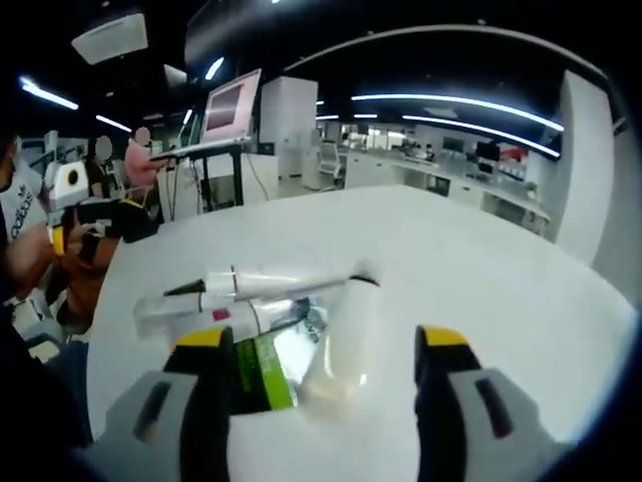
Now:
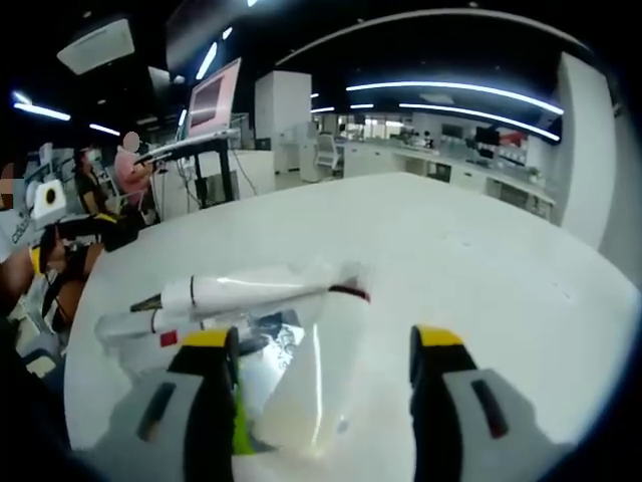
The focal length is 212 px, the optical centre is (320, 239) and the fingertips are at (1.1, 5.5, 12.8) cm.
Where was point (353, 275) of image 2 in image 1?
[369, 270]
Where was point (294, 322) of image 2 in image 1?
[320, 305]
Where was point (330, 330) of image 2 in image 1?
[351, 313]
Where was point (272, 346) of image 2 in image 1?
[303, 323]
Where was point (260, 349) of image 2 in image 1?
[292, 325]
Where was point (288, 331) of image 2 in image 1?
[316, 312]
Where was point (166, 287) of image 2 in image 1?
[208, 274]
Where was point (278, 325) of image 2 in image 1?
[306, 308]
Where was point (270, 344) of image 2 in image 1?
[301, 322]
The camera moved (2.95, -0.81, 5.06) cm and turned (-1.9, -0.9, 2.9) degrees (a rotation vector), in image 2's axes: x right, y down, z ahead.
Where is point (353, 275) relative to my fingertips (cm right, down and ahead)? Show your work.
In image 1: (369, 270)
Lens distortion: small
Without the rotation = (369, 270) rotated by (1.9, 0.9, -2.9) degrees = (374, 260)
Shift in x = 374 - 353 = 21 px
Pixels from centre = 374 - 320 = 54 px
Depth = (focal length × move right - pixels from centre × move ahead) / shift = (212 × 2.95 - 54 × 5.06) / 21 = (625.4 - 273.24) / 21 = 352.16 / 21 = 16.8 cm
Right of the camera = (x - centre x) × depth / focal length = (353 - 320) × 16.8 / 212 = 2.6 cm
Down from the camera = (y - centre y) × depth / focal length = (275 - 239) × 16.8 / 212 = 2.9 cm
Offset = (right, down, depth) - fingertips = (2.6, 2.9, 16.8) - (1.1, 5.5, 12.8) = (1.5, -2.6, 4.0) cm
Between the fingers? no
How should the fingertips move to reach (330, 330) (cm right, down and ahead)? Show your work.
In image 1: (351, 313)
Lens distortion: too large to triangulate
Depth ≈ 13.6 cm
Right of the camera ≈ 0.7 cm
Down from the camera ≈ 6.3 cm
Offset = (right, down, depth) - fingertips = (0.7, 6.3, 13.6) - (1.1, 5.5, 12.8) = (-0.4, 0.8, 0.8) cm
Between the fingers? maybe
